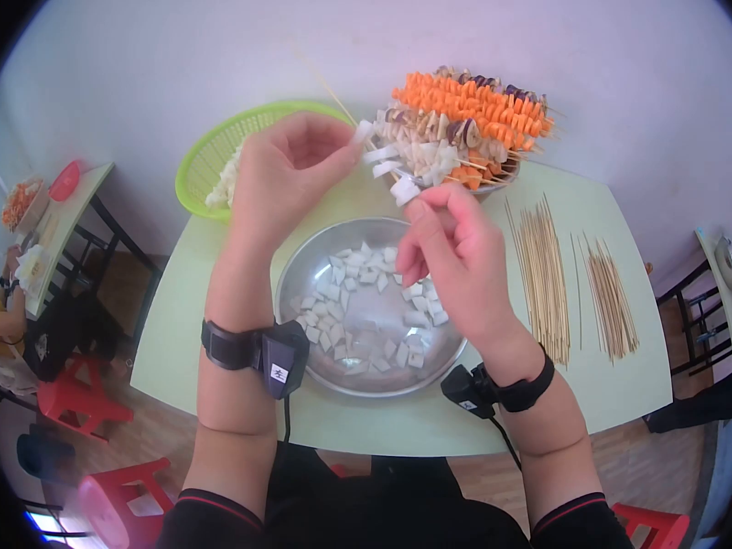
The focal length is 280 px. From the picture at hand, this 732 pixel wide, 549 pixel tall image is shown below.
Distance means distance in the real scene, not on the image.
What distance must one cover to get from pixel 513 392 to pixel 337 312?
23.8 cm

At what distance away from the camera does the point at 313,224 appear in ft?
1.421

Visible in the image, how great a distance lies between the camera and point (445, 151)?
0.979 feet

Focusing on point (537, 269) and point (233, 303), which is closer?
point (233, 303)

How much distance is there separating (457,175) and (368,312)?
0.213m

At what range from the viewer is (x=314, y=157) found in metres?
0.221

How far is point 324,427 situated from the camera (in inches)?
12.82

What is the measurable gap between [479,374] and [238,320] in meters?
0.222

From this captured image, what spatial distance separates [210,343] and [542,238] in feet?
1.707

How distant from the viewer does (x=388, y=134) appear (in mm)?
393

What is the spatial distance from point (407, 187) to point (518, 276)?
0.308m

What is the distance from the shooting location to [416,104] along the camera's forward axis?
344 millimetres

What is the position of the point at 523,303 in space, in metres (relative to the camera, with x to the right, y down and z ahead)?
(0.242, 0.046, 0.386)

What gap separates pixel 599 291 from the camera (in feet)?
1.261

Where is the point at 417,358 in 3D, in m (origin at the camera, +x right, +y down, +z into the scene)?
(0.062, 0.105, 0.336)

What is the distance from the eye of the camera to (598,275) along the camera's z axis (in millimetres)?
400

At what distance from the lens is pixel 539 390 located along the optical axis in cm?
20.3

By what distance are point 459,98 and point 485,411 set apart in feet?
1.288

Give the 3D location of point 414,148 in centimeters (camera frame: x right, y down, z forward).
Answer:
(6.5, -17.1, 35.2)
